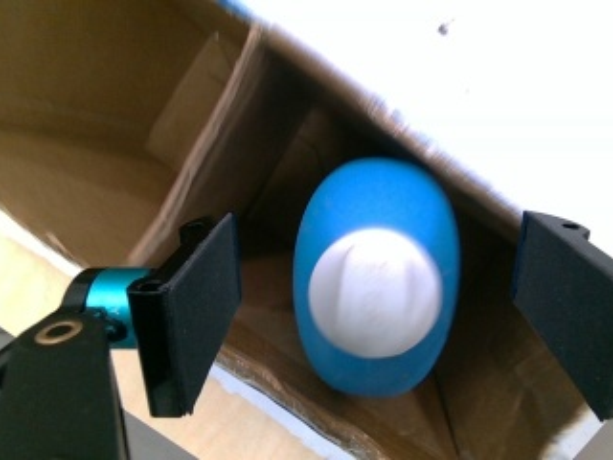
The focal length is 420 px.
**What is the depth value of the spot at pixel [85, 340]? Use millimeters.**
66 millimeters

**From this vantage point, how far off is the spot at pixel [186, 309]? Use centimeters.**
7.9 centimeters

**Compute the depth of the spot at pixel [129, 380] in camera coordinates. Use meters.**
0.343 meters

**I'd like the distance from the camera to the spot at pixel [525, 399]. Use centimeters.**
16.7 centimeters

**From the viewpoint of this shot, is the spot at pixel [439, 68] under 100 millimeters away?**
no

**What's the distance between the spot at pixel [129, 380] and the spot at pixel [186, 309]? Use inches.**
12.1 inches

